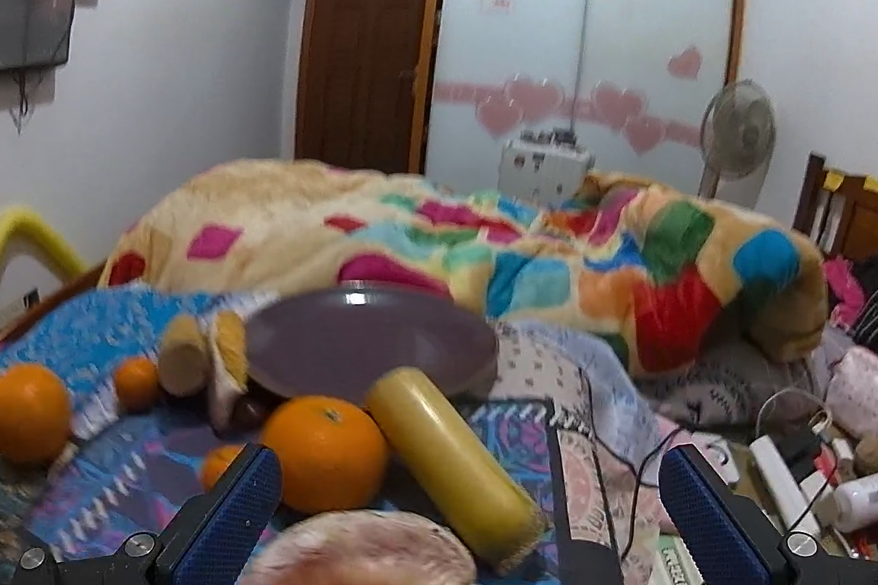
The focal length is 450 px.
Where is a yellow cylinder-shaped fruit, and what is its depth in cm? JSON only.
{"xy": [454, 469], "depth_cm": 18.9}
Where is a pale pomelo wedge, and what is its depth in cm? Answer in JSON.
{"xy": [356, 570], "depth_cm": 15.5}
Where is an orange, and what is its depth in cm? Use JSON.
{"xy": [325, 451], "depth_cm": 18.1}
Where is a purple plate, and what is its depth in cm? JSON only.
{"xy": [367, 346], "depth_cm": 34.1}
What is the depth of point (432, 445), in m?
0.197
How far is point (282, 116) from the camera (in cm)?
254.3
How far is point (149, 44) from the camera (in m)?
1.153
